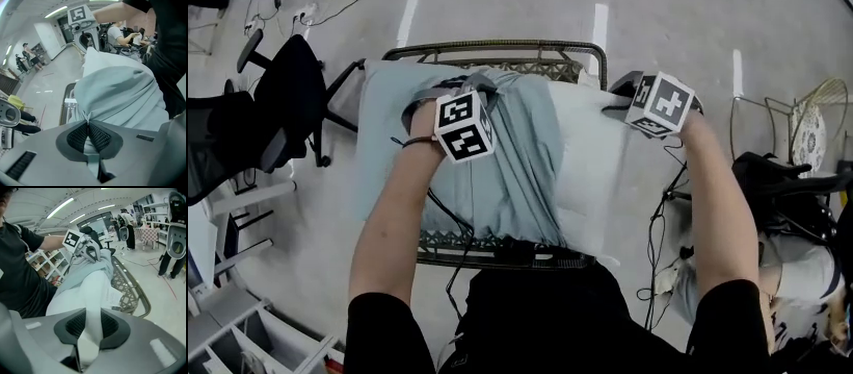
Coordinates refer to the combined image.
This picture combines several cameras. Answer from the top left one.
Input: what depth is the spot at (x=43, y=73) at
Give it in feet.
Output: 6.3 feet
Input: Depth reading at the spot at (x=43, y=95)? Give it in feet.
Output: 4.0 feet
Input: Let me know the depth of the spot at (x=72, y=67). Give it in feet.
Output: 5.5 feet
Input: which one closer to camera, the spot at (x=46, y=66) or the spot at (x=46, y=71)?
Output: the spot at (x=46, y=71)
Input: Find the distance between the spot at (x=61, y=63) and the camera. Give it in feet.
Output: 6.6 feet
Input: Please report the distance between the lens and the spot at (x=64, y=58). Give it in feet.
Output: 7.3 feet
